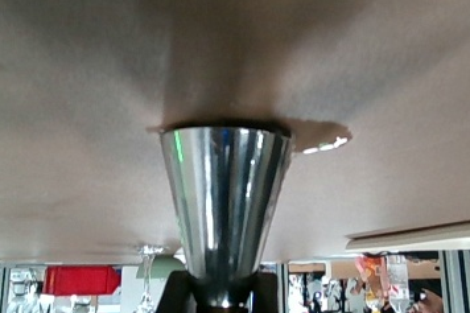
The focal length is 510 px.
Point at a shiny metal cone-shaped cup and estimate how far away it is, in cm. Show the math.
Position in the image: (225, 168)
Edge pixels: (226, 127), (226, 305)
Apparent size = 305 − 127 = 178 px
True size ≈ 4.9 cm
Depth = focal length × true size / apparent size = 510 × 4.9 / 178 = 14.0 cm
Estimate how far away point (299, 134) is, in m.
0.159
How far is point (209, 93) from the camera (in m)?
0.121
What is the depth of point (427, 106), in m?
0.133
